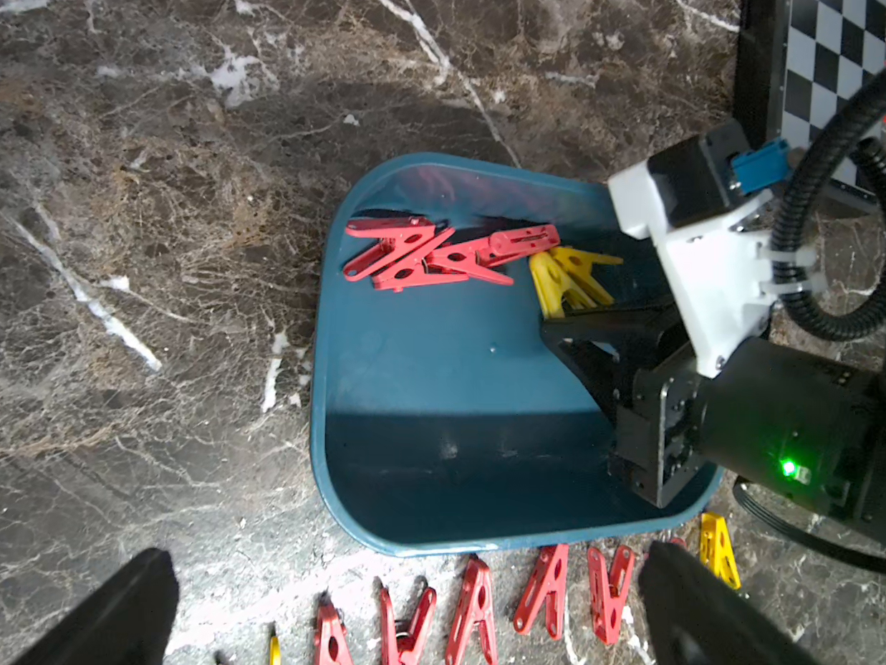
Question: Quick sanity check: is the red clothespin near x=608, y=584 closer than 52 cm to the end effector tips?
Answer: Yes.

Question: Across and up/down, how far is the red peg near x=331, y=638 from where the TCP is pointing?
Answer: 3.7 cm left, 17.4 cm down.

Question: Estimate how far the yellow clothespin near x=718, y=533 sits to the left or right of the gripper tips.
Answer: 22.8 cm right.

Question: How far from the camera would you say the yellow clothespin near x=718, y=533 is?
Answer: 34.8 cm.

Question: Is the red peg near x=331, y=638 beyond where the jaws end up after a 20 cm advance along their pointing direction?
Answer: No.

